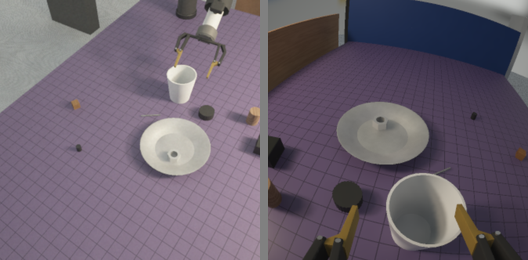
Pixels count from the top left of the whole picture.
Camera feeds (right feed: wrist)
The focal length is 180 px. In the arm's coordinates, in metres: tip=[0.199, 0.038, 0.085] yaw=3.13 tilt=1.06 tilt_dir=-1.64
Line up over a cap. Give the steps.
Cap: pixel (347, 196)
Spot straight below the gripper: (396, 237)
Gap right in the picture ≈ -0.078 m
Gap up in the picture ≈ 0.054 m
Picture right, in the arm's axes = (cos(yaw), sin(yaw)) = (cos(3.13), sin(3.13)) = (-1.000, 0.012)
Picture up, in the arm's axes = (-sin(yaw), cos(yaw)) = (-0.012, -1.000)
Move = gap right × picture right + gap up × picture up = -0.078 × (-1.000, 0.012) + 0.054 × (-0.012, -1.000) = (0.077, -0.055) m
Goal = tip + move = (0.199, 0.038) + (0.077, -0.055) = (0.276, -0.017) m
Distance to move = √(0.077² + (-0.055)²) = 0.095 m
Already lined up (within 0.02 m)? 0.095 ≥ 0.02, so no
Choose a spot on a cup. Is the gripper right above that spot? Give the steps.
Cup: pixel (423, 211)
Spot straight below the gripper: (396, 237)
Gap right in the picture ≈ 0.040 m
Gap up in the picture ≈ 0.038 m
Picture right, in the arm's axes = (cos(yaw), sin(yaw)) = (cos(3.13), sin(3.13)) = (-1.000, 0.012)
Picture up, in the arm's axes = (-sin(yaw), cos(yaw)) = (-0.012, -1.000)
Move = gap right × picture right + gap up × picture up = 0.040 × (-1.000, 0.012) + 0.038 × (-0.012, -1.000) = (-0.040, -0.038) m
Goal = tip + move = (0.199, 0.038) + (-0.040, -0.038) = (0.159, 0.000) m
Distance to move = √((-0.040)² + (-0.038)²) = 0.055 m
Lined up (within 0.02 m)? 0.055 ≥ 0.02, so no
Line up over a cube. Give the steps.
Cube: pixel (520, 153)
Spot straight below the gripper: (396, 237)
Gap right in the picture ≈ 0.314 m
Gap up in the picture ≈ 0.176 m
Picture right, in the arm's axes = (cos(yaw), sin(yaw)) = (cos(3.13), sin(3.13)) = (-1.000, 0.012)
Picture up, in the arm's axes = (-sin(yaw), cos(yaw)) = (-0.012, -1.000)
Move = gap right × picture right + gap up × picture up = 0.314 × (-1.000, 0.012) + 0.176 × (-0.012, -1.000) = (-0.316, -0.172) m
Goal = tip + move = (0.199, 0.038) + (-0.316, -0.172) = (-0.117, -0.134) m
Distance to move = √((-0.316)² + (-0.172)²) = 0.360 m
Already lined up (within 0.02 m)? 0.360 ≥ 0.02, so no
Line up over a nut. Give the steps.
Nut: pixel (380, 125)
Spot straight below the gripper: (396, 237)
Gap right in the picture ≈ -0.040 m
Gap up in the picture ≈ 0.232 m
Picture right, in the arm's axes = (cos(yaw), sin(yaw)) = (cos(3.13), sin(3.13)) = (-1.000, 0.012)
Picture up, in the arm's axes = (-sin(yaw), cos(yaw)) = (-0.012, -1.000)
Move = gap right × picture right + gap up × picture up = -0.040 × (-1.000, 0.012) + 0.232 × (-0.012, -1.000) = (0.037, -0.232) m
Goal = tip + move = (0.199, 0.038) + (0.037, -0.232) = (0.236, -0.194) m
Distance to move = √(0.037² + (-0.232)²) = 0.235 m
Already lined up (within 0.02 m)? 0.235 ≥ 0.02, so no
